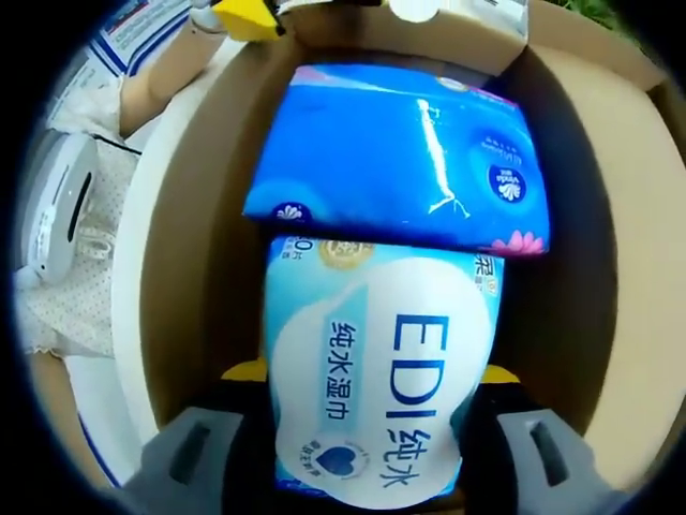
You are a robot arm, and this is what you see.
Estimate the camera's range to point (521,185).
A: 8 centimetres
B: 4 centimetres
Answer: A: 8 centimetres
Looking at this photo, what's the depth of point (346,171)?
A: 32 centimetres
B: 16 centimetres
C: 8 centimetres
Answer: C: 8 centimetres
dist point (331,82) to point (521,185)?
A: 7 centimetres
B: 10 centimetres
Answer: B: 10 centimetres
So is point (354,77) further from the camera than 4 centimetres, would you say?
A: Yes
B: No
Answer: A: Yes
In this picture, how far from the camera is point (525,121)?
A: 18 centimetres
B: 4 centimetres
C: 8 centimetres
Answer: C: 8 centimetres
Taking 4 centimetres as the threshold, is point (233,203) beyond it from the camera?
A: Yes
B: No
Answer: A: Yes
